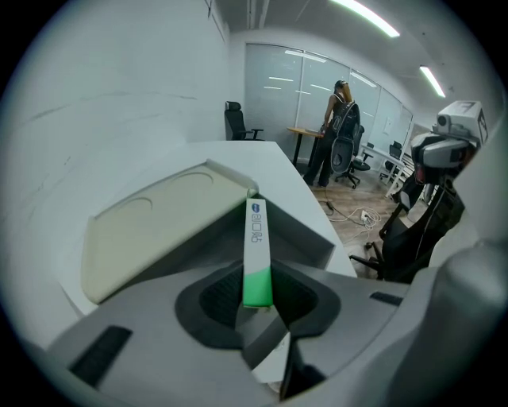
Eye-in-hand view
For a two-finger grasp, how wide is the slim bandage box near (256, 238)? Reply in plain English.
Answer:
A gripper closing on the slim bandage box near (256, 238) needs an opening of about 22 mm.
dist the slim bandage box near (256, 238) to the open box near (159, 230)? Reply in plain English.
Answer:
Straight-line distance, the slim bandage box near (256, 238) to the open box near (159, 230): 97 mm.
